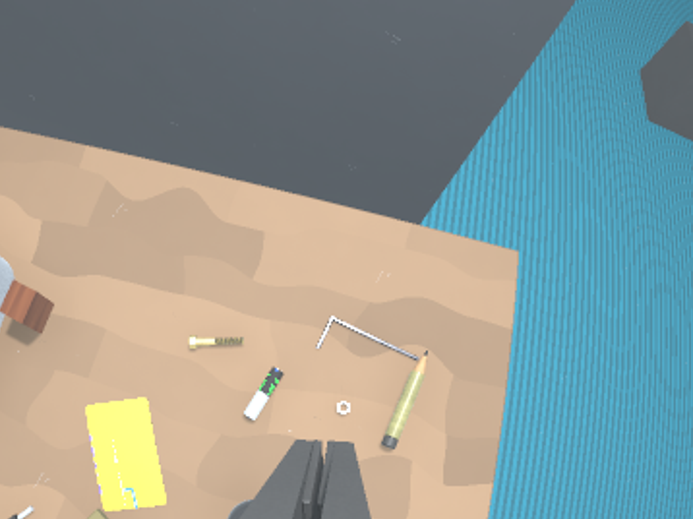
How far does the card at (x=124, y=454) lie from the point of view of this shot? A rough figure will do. 14 in or so.
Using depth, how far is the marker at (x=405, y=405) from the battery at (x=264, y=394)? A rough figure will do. Around 4 in, point to point.
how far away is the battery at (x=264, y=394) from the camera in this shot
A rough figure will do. About 15 in.
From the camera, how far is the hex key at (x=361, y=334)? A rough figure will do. It's about 16 in away.
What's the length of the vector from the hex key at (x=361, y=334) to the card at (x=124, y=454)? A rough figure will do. The distance is about 9 in.
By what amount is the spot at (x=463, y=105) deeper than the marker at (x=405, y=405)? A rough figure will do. The spot at (x=463, y=105) is farther by 11 in.
